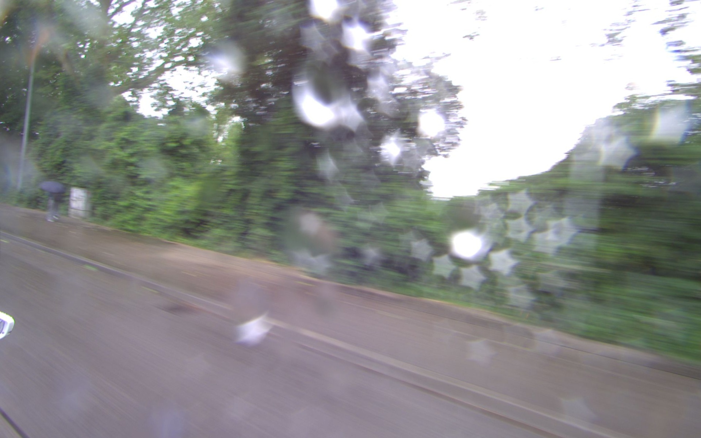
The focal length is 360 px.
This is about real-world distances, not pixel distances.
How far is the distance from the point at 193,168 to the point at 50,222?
232 inches

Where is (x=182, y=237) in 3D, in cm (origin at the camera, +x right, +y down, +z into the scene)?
(-624, 31, 1323)

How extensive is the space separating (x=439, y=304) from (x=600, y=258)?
3.05 meters

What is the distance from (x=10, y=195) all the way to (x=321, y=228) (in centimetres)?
2381

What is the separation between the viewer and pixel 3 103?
22.9 metres

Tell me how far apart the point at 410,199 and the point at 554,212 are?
10.7ft

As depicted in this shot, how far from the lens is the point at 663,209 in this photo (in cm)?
646

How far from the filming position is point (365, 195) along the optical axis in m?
9.50

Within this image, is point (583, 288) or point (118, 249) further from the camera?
point (118, 249)

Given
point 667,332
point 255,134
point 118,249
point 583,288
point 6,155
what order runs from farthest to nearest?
point 6,155 > point 255,134 > point 118,249 > point 583,288 > point 667,332

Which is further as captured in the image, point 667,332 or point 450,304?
point 450,304

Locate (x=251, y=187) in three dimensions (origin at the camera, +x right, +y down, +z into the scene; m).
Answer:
(-3.29, -1.29, 11.81)

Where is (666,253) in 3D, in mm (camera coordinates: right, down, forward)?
(5846, 446, 6701)

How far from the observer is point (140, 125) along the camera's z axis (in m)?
16.2

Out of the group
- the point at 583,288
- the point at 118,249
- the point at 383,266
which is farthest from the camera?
the point at 118,249

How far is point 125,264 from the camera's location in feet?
26.3

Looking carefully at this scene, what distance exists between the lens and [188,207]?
12.8 metres

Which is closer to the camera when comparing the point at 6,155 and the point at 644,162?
the point at 644,162

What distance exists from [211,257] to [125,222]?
6852 mm

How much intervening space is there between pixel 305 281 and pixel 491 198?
15.0 feet

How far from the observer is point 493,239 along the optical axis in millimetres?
7522

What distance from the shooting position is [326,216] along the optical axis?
9.62 metres

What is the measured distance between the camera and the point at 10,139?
2424 cm
